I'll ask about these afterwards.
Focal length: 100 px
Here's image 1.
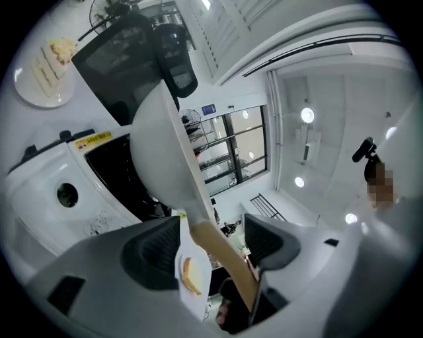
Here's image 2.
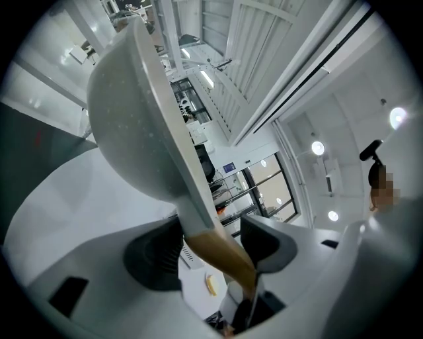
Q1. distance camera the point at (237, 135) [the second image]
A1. about 3.00 m

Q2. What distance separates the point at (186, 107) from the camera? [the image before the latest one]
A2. about 2.78 m

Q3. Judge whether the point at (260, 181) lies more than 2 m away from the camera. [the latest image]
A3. yes

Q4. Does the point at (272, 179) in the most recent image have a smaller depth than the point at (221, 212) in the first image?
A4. yes

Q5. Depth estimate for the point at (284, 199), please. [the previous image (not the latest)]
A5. about 4.89 m

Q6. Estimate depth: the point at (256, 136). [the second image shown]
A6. about 4.12 m

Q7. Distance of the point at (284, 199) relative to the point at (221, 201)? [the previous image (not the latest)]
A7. about 3.66 m

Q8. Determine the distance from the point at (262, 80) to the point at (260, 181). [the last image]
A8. about 3.89 m

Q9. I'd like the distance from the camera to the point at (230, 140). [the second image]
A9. about 3.72 m

